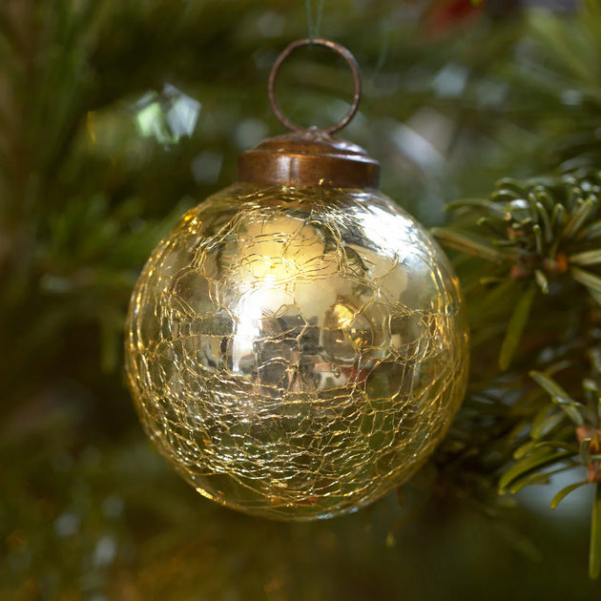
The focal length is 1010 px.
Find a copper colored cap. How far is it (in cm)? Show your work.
Position in the image: (309, 162)
Edges: (238, 159), (379, 166)
Size in the image = √((379 − 238)² + (166 − 159)²) = 141 px
True size ≈ 3.0 cm
Depth = focal length × true size / size in the image = 1010 × 3.0 / 141 = 21.5 cm
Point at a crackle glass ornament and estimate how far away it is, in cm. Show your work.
Position in the image: (298, 334)
Edges: (282, 517), (324, 40)
Size in the image = √((324 − 282)² + (517 − 40)²) = 479 px
True size ≈ 9.6 cm
Depth = focal length × true size / size in the image = 1010 × 9.6 / 479 = 20.2 cm
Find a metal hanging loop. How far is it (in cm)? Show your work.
Position in the image: (336, 50)
Edges: (270, 103), (358, 65)
Size in the image = √((358 − 270)² + (103 − 65)²) = 96 px
True size ≈ 2.1 cm
Depth = focal length × true size / size in the image = 1010 × 2.1 / 96 = 22.1 cm
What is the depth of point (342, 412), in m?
0.20
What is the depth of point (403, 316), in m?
0.20
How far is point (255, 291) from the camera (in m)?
0.19
